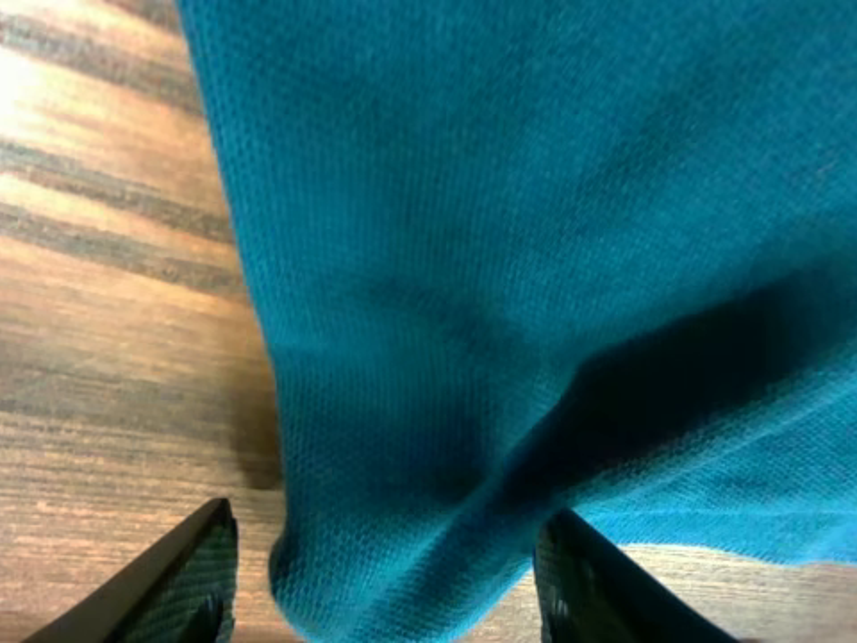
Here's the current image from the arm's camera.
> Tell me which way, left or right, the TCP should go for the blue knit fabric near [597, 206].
right
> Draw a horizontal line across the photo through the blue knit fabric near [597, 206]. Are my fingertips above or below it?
below
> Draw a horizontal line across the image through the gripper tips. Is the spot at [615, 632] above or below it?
below
